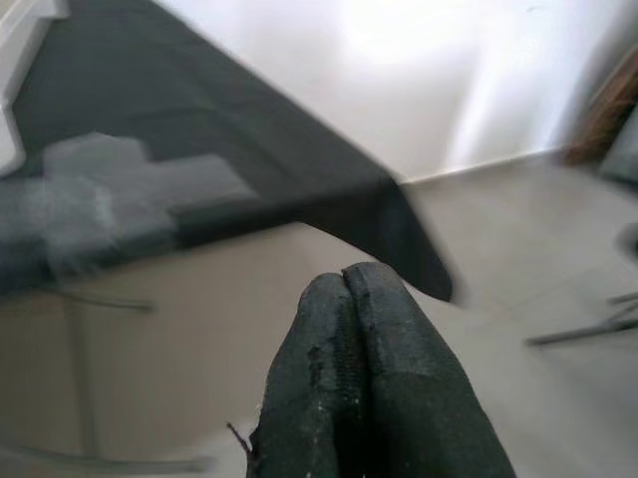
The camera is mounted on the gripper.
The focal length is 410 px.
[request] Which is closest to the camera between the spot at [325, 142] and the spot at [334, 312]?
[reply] The spot at [334, 312].
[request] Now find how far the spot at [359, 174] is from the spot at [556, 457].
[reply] 0.857 m.
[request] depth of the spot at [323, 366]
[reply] 0.063 m.
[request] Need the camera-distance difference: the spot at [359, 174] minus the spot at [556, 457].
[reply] -0.513 m.
